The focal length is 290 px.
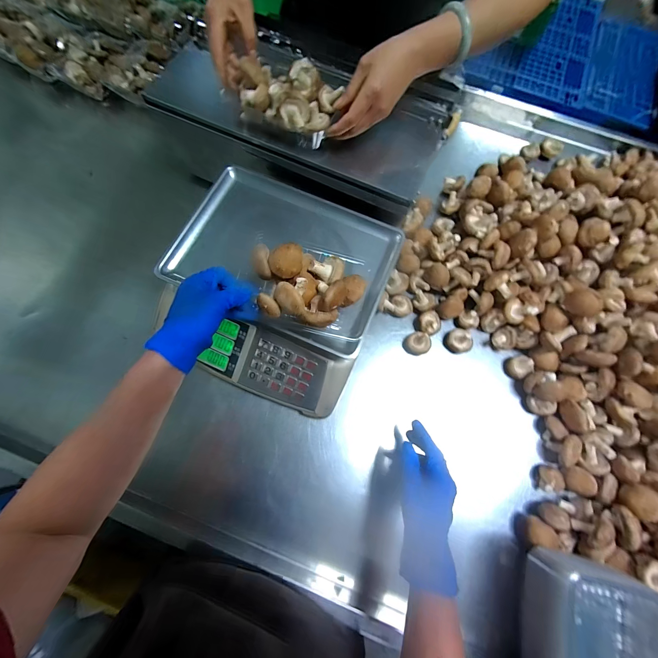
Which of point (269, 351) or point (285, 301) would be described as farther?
point (269, 351)

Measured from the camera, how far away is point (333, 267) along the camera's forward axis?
0.394m

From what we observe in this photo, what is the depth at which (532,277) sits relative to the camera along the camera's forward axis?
51.8 cm

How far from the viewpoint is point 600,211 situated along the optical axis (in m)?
0.546

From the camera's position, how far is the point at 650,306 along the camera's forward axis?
0.489m

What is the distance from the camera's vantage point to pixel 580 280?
52.7 cm

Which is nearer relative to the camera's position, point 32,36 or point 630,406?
point 630,406

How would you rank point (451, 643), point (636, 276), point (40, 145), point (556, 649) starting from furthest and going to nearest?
point (40, 145) → point (636, 276) → point (556, 649) → point (451, 643)

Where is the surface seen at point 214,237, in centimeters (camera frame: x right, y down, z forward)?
(-19.2, -15.3, 47.9)

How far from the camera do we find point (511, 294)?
521 millimetres

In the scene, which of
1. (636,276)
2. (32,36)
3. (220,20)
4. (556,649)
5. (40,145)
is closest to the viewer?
(556,649)

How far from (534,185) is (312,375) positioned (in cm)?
62.8

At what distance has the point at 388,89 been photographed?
411 millimetres

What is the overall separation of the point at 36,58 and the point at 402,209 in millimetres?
1026

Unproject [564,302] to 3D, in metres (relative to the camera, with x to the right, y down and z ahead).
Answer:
(0.417, -0.047, 0.507)

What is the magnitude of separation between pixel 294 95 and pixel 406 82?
0.547 ft

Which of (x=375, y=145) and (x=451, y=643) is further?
(x=375, y=145)

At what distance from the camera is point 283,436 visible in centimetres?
49.2

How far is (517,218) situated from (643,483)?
1.626 feet

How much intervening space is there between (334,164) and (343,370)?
360 mm

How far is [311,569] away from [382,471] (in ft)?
0.601

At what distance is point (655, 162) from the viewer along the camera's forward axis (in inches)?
28.31

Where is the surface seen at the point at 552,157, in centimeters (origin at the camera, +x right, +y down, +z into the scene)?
(57.3, -43.9, 73.4)
